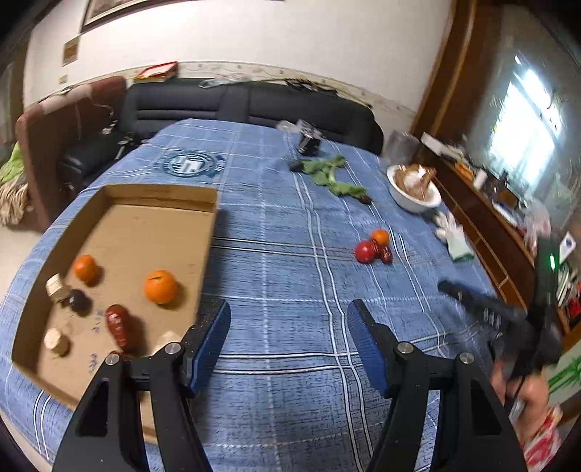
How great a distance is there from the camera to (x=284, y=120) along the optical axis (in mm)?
1210

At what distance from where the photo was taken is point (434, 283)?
1.043 feet

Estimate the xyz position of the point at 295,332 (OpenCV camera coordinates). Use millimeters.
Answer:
(7, 91, 219)

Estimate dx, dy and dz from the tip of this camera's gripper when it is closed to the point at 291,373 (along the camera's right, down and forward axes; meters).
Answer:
(0.002, 0.086, 0.055)

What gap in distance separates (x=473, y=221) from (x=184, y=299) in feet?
3.124

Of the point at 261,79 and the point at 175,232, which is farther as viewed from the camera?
the point at 261,79

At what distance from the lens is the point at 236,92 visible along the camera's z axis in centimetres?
111.0

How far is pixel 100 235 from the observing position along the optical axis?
0.762ft

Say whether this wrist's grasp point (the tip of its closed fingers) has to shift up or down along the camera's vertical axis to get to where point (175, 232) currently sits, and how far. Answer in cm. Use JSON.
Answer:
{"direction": "up", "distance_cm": 5.1}

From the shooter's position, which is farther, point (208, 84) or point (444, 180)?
point (208, 84)

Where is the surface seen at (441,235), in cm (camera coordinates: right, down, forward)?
(33.6, -2.1, 41.2)

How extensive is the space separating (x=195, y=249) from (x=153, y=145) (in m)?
0.389

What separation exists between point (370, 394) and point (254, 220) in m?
0.274

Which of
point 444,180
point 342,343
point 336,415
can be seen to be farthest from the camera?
point 444,180

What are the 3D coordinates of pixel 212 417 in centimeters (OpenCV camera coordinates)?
(-6.5, 14.5, 13.7)

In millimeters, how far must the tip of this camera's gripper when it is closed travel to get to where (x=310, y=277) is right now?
148

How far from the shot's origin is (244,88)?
43.90 inches

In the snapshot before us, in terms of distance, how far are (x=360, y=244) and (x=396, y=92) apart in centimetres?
162.0

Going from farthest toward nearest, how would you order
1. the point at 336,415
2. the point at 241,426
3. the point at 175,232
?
the point at 175,232, the point at 336,415, the point at 241,426

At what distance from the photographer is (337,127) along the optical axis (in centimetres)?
125.0

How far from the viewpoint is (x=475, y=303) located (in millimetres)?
150

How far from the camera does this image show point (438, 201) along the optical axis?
439 mm

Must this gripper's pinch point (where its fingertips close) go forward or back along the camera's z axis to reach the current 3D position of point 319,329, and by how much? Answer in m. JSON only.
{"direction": "forward", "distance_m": 0.096}

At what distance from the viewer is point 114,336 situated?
0.461 ft

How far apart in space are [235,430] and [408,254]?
1.192ft

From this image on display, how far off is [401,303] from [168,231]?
0.333 metres

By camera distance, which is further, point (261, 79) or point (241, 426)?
point (261, 79)
